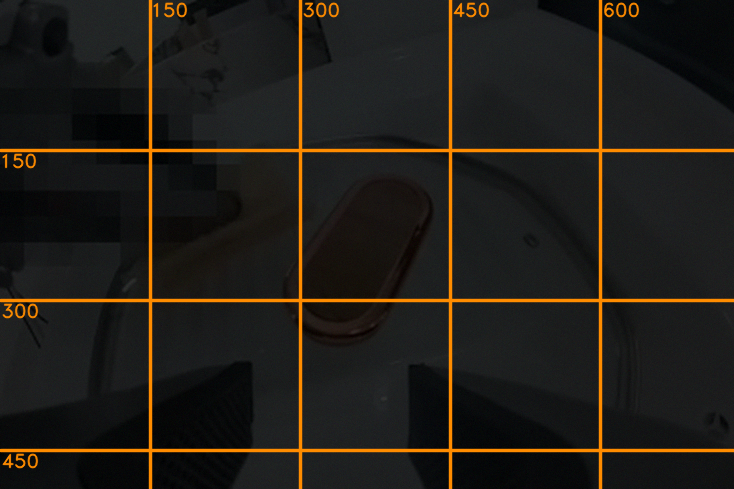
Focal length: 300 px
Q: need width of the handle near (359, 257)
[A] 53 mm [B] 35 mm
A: B
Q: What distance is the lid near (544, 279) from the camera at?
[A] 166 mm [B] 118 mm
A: A
